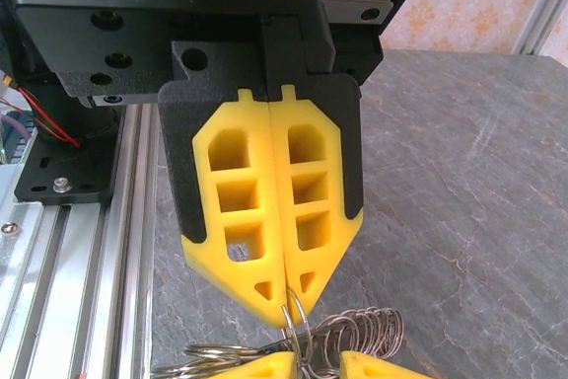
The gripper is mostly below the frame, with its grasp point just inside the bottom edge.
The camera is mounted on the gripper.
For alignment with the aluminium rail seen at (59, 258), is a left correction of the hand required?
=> yes
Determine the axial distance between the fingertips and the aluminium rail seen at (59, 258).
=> 17.1 cm
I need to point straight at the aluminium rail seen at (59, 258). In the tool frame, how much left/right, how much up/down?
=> left: 19.0 cm, down: 7.1 cm
